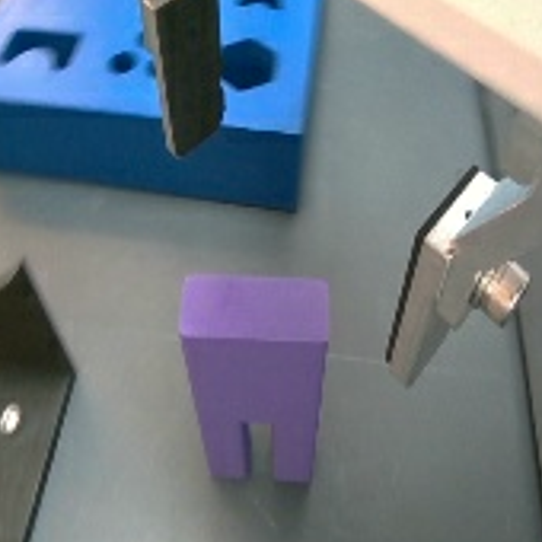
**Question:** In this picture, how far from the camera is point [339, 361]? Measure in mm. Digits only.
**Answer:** 281

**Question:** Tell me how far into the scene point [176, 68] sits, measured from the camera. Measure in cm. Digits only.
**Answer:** 14.4

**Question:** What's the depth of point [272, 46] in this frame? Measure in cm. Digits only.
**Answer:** 33.8

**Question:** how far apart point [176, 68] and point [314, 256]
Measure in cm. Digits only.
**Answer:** 18.5

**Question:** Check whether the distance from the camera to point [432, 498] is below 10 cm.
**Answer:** nope

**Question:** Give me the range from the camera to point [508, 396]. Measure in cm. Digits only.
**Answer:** 26.9

